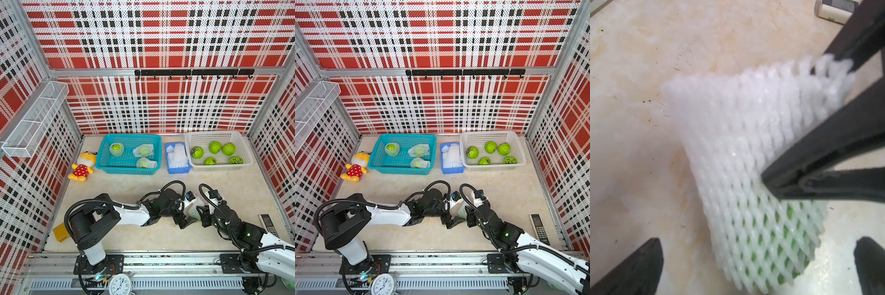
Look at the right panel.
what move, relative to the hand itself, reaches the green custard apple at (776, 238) You'd move 8 mm right, 4 mm up and 2 mm forward.
